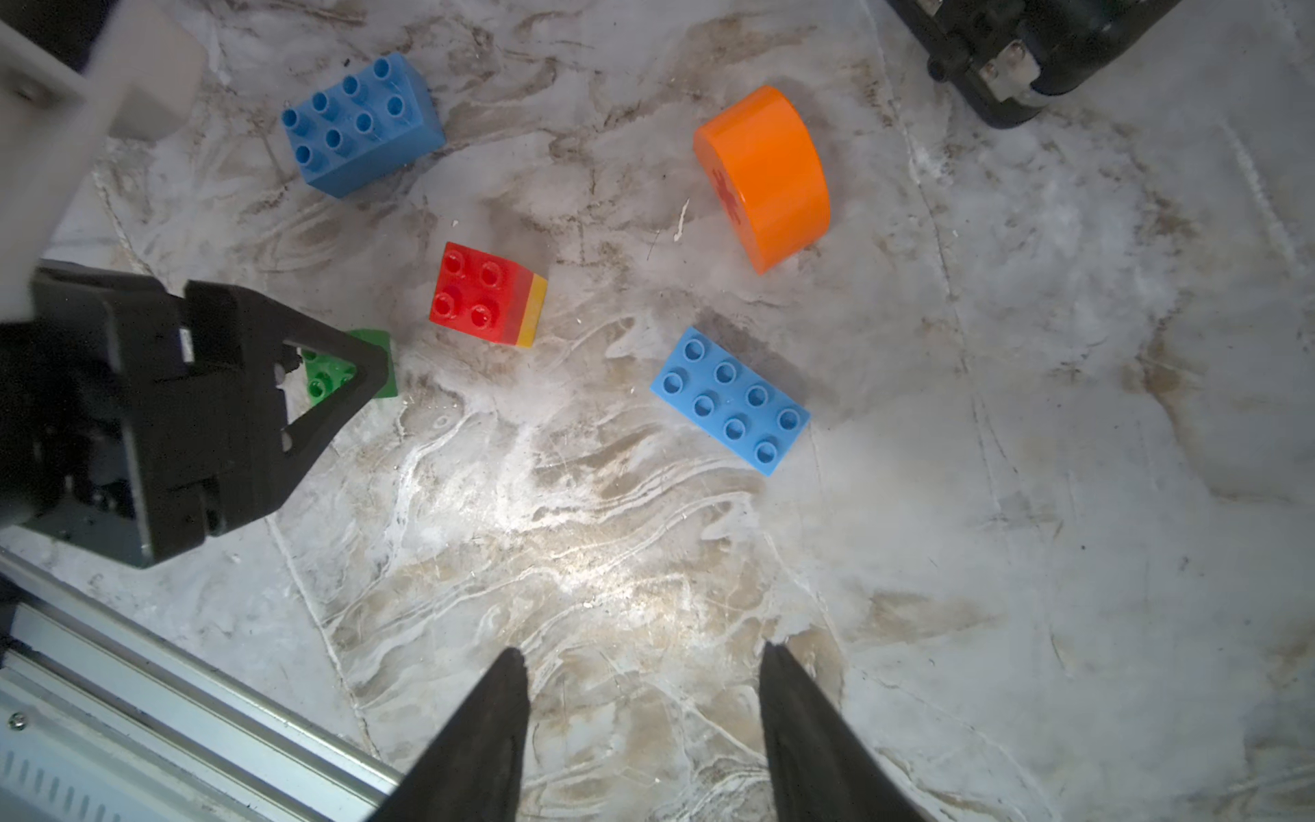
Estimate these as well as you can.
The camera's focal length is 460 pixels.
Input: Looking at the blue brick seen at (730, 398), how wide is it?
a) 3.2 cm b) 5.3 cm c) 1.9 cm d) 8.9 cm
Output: a) 3.2 cm
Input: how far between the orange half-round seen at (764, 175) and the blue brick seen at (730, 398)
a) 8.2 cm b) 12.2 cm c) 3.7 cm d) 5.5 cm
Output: a) 8.2 cm
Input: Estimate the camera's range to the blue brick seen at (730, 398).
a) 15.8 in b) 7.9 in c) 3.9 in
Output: b) 7.9 in
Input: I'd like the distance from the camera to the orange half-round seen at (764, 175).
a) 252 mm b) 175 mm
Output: b) 175 mm
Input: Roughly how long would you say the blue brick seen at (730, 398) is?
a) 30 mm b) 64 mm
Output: b) 64 mm
